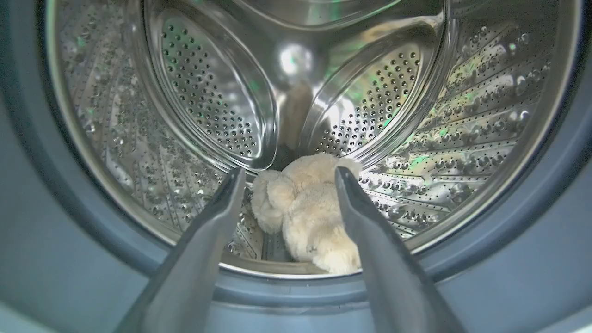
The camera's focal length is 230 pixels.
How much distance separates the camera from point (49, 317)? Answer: 4.4 inches.
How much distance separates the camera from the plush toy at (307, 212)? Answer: 10.9 inches.
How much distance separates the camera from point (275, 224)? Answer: 13.1 inches.
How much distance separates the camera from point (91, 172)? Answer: 6.0 inches.
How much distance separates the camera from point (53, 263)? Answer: 4.5 inches.
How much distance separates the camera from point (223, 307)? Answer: 7.4 inches.
